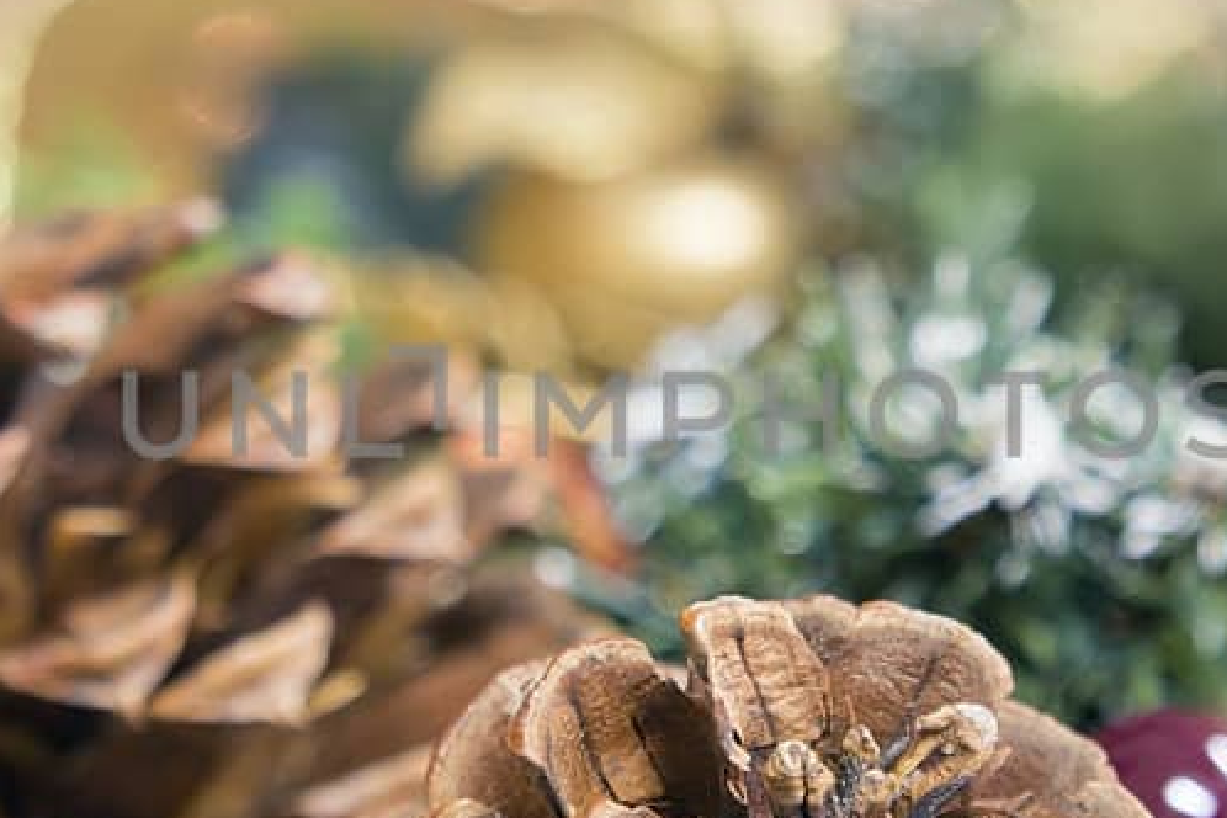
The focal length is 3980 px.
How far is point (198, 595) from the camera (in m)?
0.239
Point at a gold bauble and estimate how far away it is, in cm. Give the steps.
Location: (644, 245)
Edge pixels: (476, 257), (801, 235)
Apparent span = √((801 - 476)² + (257 - 235)²) = 326 px
True span ≈ 2.6 cm
Depth = focal length × true span / apparent span = 3980 × 2.6 / 326 = 31.7 cm
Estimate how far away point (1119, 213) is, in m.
0.314
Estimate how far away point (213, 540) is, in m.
0.241
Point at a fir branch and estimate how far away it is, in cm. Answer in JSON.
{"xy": [994, 474], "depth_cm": 23.8}
